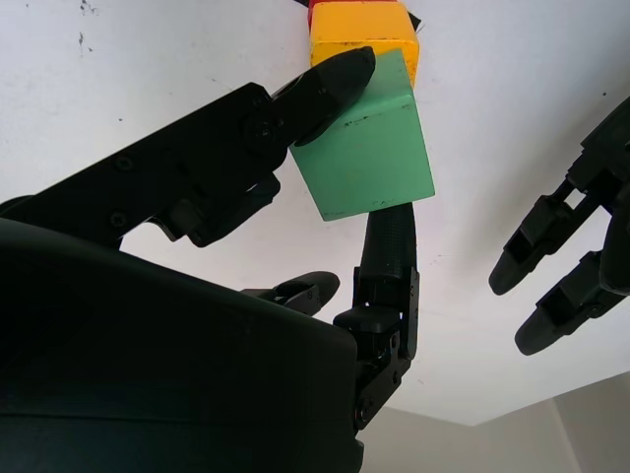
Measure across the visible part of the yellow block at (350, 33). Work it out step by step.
True size ≈ 4.8 cm
Edges: (312, 27), (419, 45)
Apparent size = √((419 − 312)² + (45 − 27)²) = 109 px
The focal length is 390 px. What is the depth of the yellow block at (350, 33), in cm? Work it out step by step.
Distance from the camera = focal length × true size / apparent size = 390 × 4.8 / 109 = 17.2 cm
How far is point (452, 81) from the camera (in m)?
0.276
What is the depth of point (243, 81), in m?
0.281
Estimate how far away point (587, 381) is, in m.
0.638
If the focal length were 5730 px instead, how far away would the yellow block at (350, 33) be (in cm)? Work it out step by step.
Distance from the camera = focal length × true size / apparent size = 5730 × 4.8 / 109 = 252.3 cm
